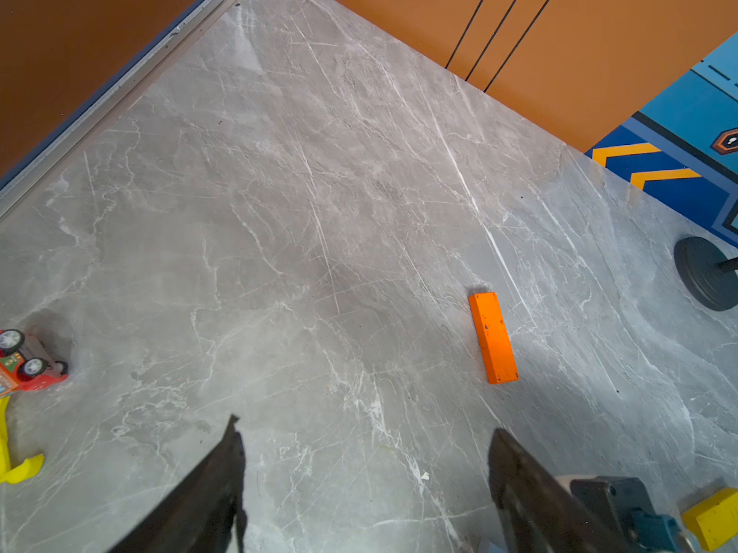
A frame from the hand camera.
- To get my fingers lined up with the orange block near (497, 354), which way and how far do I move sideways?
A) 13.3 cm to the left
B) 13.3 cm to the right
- B
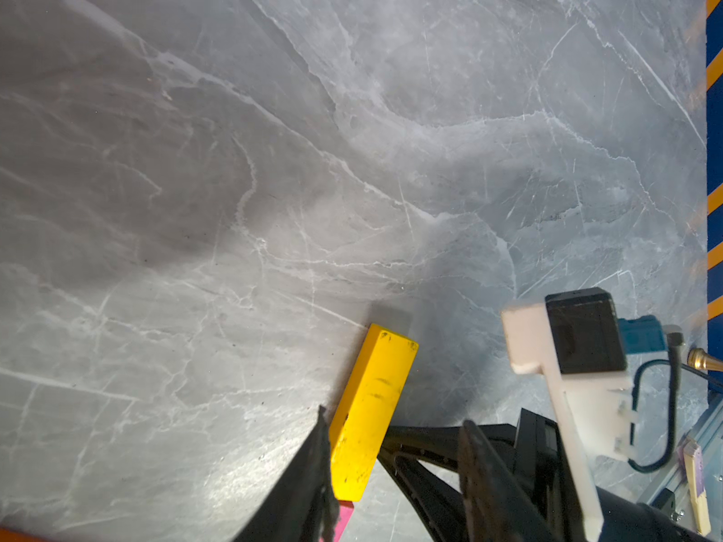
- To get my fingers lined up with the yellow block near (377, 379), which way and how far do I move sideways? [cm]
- 1.2 cm to the left.
